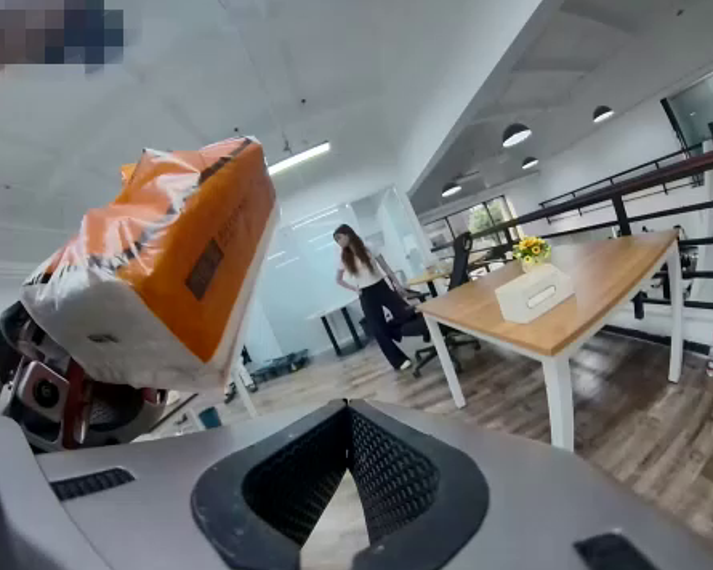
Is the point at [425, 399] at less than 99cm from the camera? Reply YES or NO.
NO.
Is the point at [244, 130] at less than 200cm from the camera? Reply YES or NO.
NO.
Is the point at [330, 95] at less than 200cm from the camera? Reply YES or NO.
NO.
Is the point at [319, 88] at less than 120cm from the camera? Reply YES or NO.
NO.
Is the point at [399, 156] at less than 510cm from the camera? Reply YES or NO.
YES.
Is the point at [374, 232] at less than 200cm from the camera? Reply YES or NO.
NO.
